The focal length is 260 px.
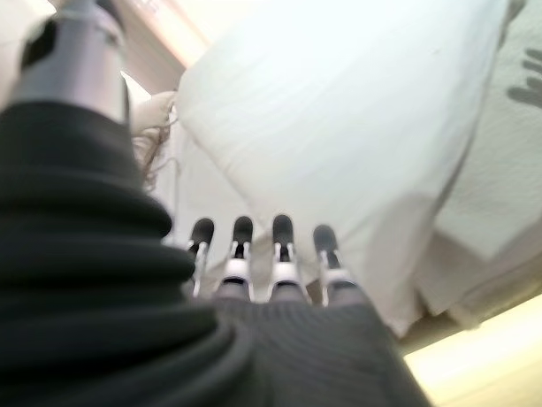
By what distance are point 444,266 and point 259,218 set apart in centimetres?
28.7

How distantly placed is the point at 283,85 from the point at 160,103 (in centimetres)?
128.3

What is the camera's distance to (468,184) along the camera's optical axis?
390 mm

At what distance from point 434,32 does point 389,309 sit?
1.285 ft

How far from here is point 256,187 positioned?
1.556 feet

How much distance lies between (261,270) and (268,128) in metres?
0.280

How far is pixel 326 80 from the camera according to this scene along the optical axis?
0.474 meters

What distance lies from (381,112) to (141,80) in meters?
2.947

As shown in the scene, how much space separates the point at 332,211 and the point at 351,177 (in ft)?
0.180

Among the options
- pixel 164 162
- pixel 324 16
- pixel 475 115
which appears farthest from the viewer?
pixel 164 162

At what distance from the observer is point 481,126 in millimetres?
384

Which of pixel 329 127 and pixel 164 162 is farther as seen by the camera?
pixel 164 162

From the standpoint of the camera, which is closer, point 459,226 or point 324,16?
point 459,226

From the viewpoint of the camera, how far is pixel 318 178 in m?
0.409

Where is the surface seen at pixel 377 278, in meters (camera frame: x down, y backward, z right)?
(0.101, -0.370, 0.141)

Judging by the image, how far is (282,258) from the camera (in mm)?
141

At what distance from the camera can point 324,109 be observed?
446 millimetres

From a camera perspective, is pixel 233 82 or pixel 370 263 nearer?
pixel 370 263

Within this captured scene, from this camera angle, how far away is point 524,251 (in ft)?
1.198

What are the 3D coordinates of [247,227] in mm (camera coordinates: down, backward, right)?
(15, -163, -15)

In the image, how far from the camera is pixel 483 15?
358 mm

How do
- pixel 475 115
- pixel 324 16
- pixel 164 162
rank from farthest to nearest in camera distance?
pixel 164 162 → pixel 324 16 → pixel 475 115

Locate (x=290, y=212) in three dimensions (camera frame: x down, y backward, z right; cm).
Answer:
(1.5, -42.3, 2.9)
